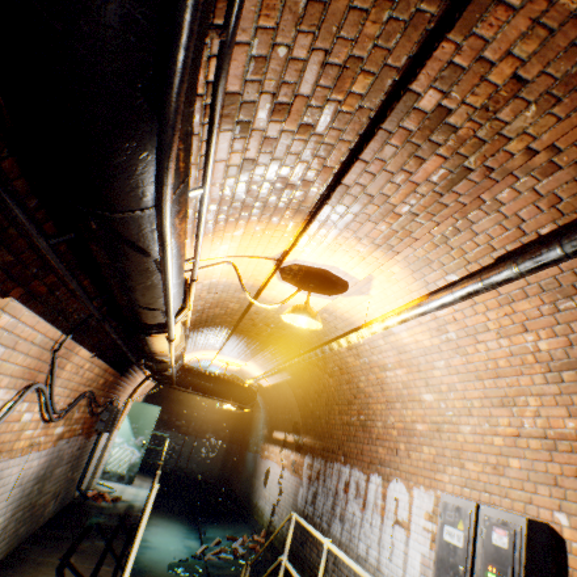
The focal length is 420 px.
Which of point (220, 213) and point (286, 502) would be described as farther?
point (286, 502)

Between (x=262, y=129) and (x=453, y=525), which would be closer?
(x=262, y=129)

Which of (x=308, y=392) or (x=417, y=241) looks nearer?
(x=417, y=241)

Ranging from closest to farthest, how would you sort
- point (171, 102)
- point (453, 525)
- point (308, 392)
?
point (171, 102)
point (453, 525)
point (308, 392)

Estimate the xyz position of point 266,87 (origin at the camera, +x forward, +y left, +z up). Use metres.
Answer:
(2.12, 0.10, 1.02)

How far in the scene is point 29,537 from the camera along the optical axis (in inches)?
256

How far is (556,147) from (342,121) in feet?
3.93

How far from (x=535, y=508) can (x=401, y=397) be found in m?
2.29

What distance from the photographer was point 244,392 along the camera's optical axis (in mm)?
10219

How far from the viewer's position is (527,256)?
2348 mm

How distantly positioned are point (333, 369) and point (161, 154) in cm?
687

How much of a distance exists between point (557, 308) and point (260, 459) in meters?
13.6

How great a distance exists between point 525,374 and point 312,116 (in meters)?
2.84

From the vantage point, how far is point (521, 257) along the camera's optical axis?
240 cm

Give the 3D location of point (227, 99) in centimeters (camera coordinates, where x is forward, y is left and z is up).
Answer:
(214, 30, 96)

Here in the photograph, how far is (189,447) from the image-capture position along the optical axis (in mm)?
19024

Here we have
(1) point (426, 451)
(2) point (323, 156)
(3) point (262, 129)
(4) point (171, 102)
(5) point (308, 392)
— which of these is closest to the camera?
(4) point (171, 102)

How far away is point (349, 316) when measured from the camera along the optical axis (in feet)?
18.5

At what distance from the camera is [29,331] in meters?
3.34

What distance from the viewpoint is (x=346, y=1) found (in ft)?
5.53

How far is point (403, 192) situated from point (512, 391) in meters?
2.27

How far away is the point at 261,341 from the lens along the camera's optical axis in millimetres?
8638

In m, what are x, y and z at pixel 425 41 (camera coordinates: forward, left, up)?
(1.85, -0.63, 1.14)
